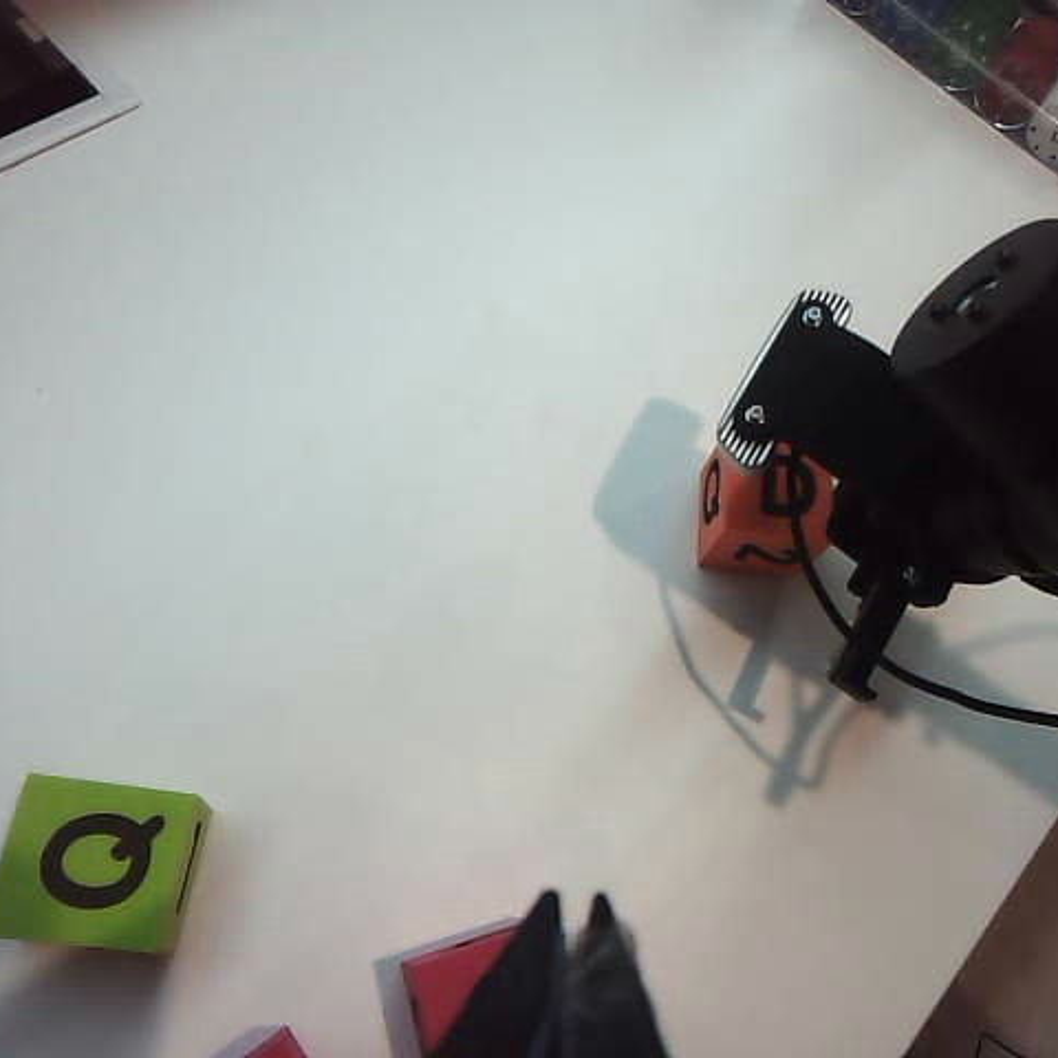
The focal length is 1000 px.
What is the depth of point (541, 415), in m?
0.481
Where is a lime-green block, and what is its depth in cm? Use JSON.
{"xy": [95, 862], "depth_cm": 32.0}
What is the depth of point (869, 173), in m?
0.607
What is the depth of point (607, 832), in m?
0.423
